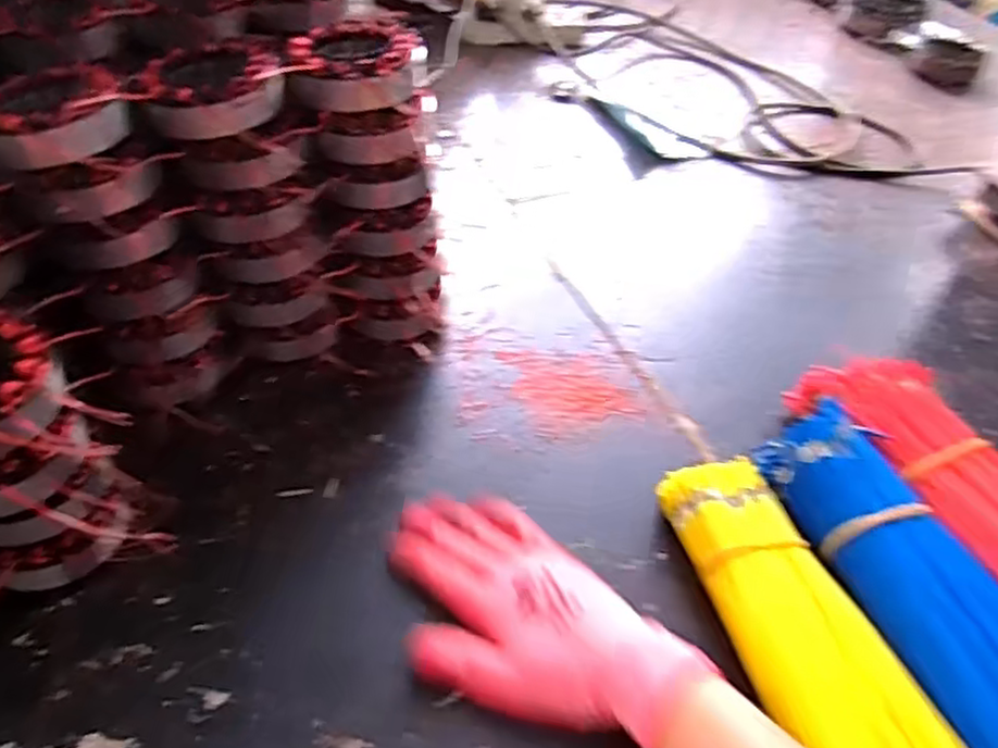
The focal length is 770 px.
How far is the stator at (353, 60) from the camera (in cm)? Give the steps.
Edges: (287, 66), (415, 66)
True size ≈ 8.6 cm
Apparent size = 415 - 287 = 128 px
Depth = focal length * true size / apparent size = 770 * 8.6 / 128 = 51.7 cm
